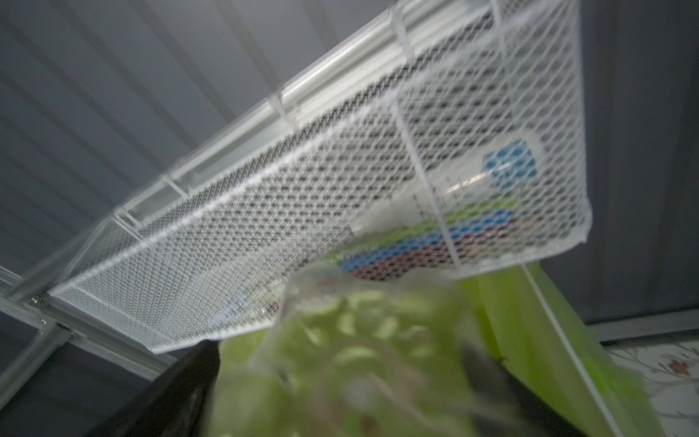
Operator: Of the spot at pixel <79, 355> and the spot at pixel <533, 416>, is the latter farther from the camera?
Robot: no
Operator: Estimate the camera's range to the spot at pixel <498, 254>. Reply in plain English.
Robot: I'd say 5.2 inches.
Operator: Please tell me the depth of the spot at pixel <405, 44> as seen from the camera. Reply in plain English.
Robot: It's about 6.3 inches away.
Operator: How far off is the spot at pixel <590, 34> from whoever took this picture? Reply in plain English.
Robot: Somewhere near 6.7 inches.
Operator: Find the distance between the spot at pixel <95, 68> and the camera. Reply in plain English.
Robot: Approximately 8.4 inches.
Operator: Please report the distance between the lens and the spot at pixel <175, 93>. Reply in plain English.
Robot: Roughly 8.7 inches.
